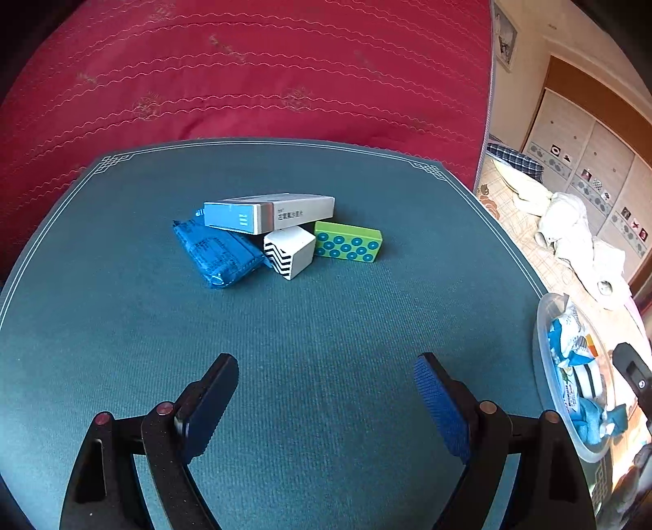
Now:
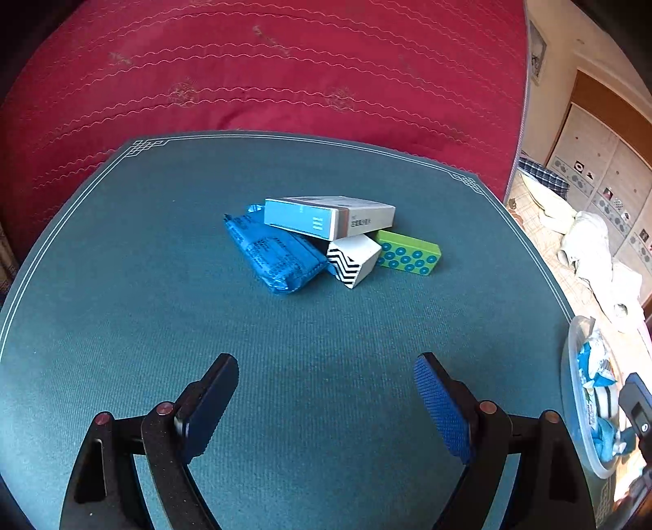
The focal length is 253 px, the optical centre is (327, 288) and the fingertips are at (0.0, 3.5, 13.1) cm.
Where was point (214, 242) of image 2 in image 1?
[167, 247]
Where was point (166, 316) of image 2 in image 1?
[126, 319]
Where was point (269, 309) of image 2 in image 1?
[210, 304]
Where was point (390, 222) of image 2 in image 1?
[330, 213]
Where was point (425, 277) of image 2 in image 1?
[370, 264]
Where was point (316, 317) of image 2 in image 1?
[253, 309]
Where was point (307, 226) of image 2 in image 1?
[236, 224]
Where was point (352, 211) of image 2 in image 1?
[277, 205]
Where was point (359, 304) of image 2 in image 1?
[297, 295]
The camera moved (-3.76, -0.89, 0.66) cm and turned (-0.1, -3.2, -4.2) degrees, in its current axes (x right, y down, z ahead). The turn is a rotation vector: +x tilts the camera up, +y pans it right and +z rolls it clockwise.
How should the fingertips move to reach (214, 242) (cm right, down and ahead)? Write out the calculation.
Match in image 1: (167, 247)
Lens distortion: too large to triangulate
Depth ≈ 20.4 cm
Right of the camera ≈ -9.9 cm
Down from the camera ≈ -4.1 cm
From the fingertips = (right, down, depth) - fingertips = (-9.9, -4.1, 20.4) - (0.0, 3.5, 13.1) = (-9.9, -7.6, 7.3) cm
Is that point where the fingertips would close? no
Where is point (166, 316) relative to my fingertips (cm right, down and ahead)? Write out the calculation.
Match in image 1: (126, 319)
Lens distortion: too large to triangulate
Depth ≈ 15.3 cm
Right of the camera ≈ -11.4 cm
Down from the camera ≈ 2.0 cm
From the fingertips = (right, down, depth) - fingertips = (-11.4, 2.0, 15.3) - (0.0, 3.5, 13.1) = (-11.4, -1.5, 2.2) cm
Is that point where the fingertips would close? no
